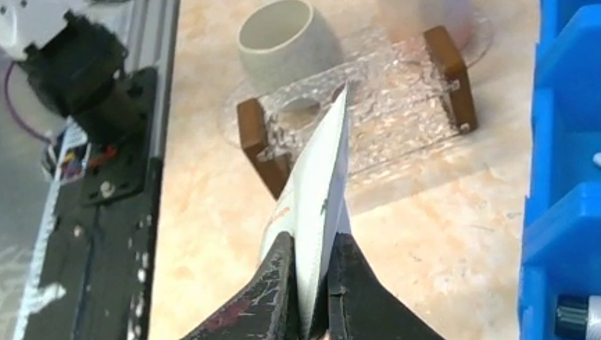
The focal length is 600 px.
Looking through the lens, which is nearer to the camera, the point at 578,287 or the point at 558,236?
the point at 558,236

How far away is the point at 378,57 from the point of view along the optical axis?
0.52m

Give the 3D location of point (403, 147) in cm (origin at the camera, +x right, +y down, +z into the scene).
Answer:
(9.1, -2.0, 52.1)

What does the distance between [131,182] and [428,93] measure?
0.32 m

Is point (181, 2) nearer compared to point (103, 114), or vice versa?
point (103, 114)

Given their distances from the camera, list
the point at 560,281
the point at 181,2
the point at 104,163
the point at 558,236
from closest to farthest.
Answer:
1. the point at 558,236
2. the point at 560,281
3. the point at 104,163
4. the point at 181,2

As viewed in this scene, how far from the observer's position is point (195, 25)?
30.96 inches

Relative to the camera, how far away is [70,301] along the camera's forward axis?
0.55m

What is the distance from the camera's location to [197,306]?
19.94 inches

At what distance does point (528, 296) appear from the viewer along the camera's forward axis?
0.35 meters

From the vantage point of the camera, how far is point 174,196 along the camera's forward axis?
1.966 ft

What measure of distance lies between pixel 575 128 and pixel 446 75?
111 mm

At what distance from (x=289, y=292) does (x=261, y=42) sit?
498 millimetres

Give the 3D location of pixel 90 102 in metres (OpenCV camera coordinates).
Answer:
(-0.209, -0.069, 0.616)

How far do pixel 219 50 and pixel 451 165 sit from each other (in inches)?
13.74

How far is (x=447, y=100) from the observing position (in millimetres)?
492

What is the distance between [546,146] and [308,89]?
0.20m

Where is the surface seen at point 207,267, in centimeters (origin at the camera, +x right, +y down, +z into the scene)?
(-8.0, 8.4, 52.8)

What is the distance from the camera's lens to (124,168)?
2.088 ft

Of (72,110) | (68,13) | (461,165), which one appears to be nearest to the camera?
(461,165)

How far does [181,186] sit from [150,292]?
4.47 inches

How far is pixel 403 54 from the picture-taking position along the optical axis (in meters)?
0.51

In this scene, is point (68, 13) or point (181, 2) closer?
point (68, 13)
